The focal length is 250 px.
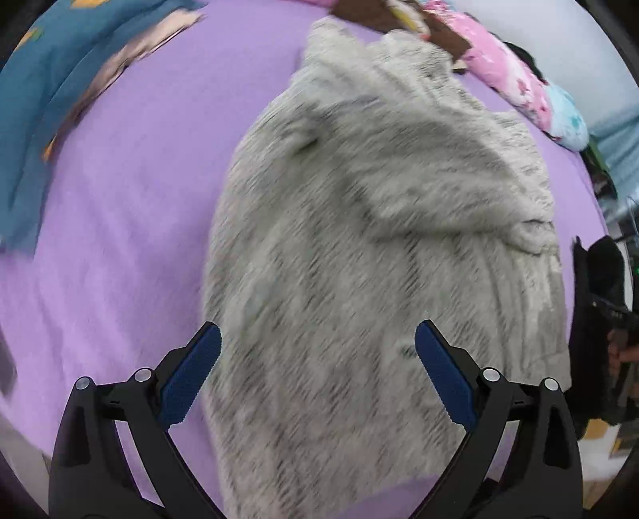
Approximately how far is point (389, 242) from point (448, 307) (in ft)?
0.28

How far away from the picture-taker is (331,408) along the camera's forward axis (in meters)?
0.14

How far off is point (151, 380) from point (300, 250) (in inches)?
5.09

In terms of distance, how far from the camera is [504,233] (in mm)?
228

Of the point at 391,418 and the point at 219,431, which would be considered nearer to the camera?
the point at 219,431

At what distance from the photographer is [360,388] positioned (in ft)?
0.50

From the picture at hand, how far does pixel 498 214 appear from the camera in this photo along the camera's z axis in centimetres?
20.4

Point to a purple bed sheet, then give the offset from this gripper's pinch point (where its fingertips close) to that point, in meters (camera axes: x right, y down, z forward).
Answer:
(131, 207), offset (-0.154, -0.076, 0.032)

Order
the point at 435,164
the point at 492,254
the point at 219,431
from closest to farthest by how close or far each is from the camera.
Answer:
the point at 219,431 < the point at 435,164 < the point at 492,254

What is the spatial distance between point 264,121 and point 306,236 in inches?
4.62

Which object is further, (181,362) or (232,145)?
(232,145)

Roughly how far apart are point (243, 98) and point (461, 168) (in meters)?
0.24

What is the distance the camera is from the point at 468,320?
0.649 feet

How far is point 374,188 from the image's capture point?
193 millimetres

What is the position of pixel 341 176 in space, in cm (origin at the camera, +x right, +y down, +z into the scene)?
(2.3, -6.8, 20.1)

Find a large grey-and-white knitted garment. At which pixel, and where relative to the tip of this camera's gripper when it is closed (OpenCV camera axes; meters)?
(379,248), offset (0.053, -0.041, 0.062)

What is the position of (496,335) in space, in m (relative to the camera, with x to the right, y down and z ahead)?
(0.197, 0.085, 0.200)

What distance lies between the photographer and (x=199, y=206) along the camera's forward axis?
0.18 metres

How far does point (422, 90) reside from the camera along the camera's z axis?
0.31 metres
